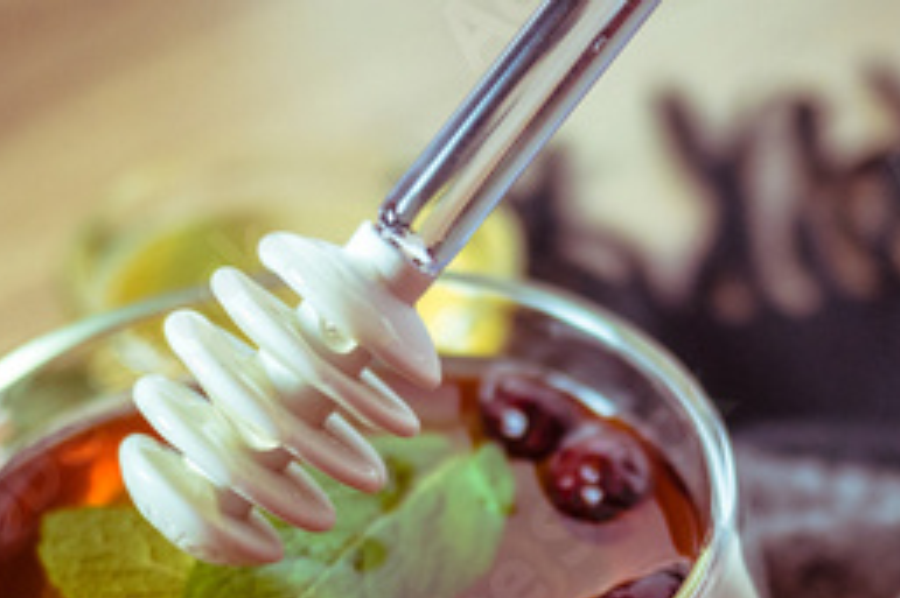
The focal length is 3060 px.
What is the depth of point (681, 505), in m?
0.351
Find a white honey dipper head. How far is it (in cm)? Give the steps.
Location: (281, 396)
Opposite edges: (166, 536), (400, 253)
Apparent size = √((400 - 166)² + (536 - 253)²) = 367 px
Actual size ≈ 3.8 cm
Distance = focal length · actual size / apparent size = 3060 · 3.8 / 367 = 31.7 cm
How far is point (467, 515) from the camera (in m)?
0.342
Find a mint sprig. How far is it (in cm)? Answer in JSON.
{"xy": [302, 585], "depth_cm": 33.1}
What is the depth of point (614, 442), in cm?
35.3
